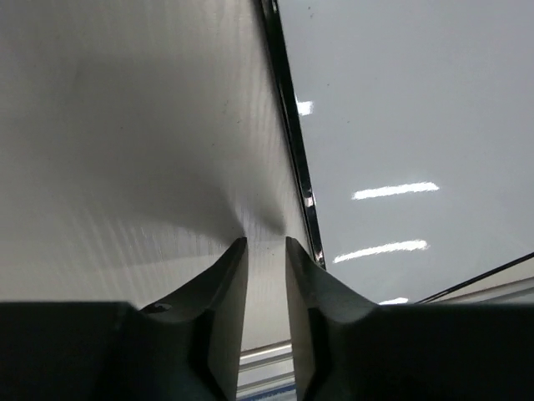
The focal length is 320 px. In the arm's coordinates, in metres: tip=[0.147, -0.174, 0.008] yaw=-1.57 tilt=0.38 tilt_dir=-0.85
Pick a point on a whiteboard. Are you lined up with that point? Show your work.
Whiteboard: pixel (400, 125)
Going straight down, the gripper lands at: (260, 241)
Offset right in the picture ≈ 0.063 m
Offset up in the picture ≈ 0.050 m
Picture right, in the arm's axes = (cos(yaw), sin(yaw)) = (cos(-1.57), sin(-1.57)) = (0.001, -1.000)
Picture up, in the arm's axes = (-sin(yaw), cos(yaw)) = (1.000, 0.001)
Move = offset right × picture right + offset up × picture up = 0.063 × (0.001, -1.000) + 0.050 × (1.000, 0.001) = (0.050, -0.063) m
Target = tip + move = (0.147, -0.174) + (0.050, -0.063) = (0.197, -0.237) m
Distance to move = √(0.050² + (-0.063)²) = 0.080 m
Lined up (within 0.02 m)? 0.080 ≥ 0.02, so no
